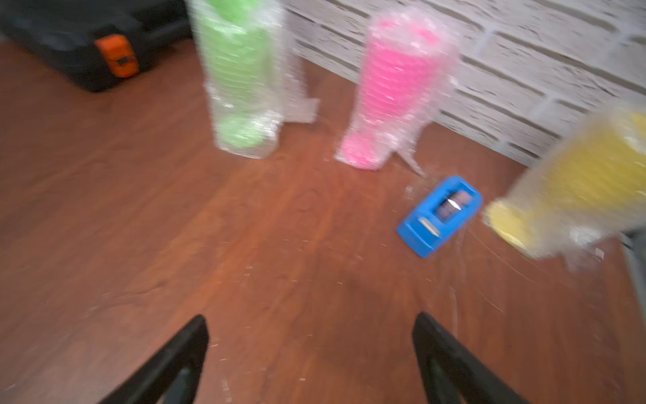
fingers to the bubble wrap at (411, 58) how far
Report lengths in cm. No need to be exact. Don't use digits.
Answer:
twenty-five centimetres
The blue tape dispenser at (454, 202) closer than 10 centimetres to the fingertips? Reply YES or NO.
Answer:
NO
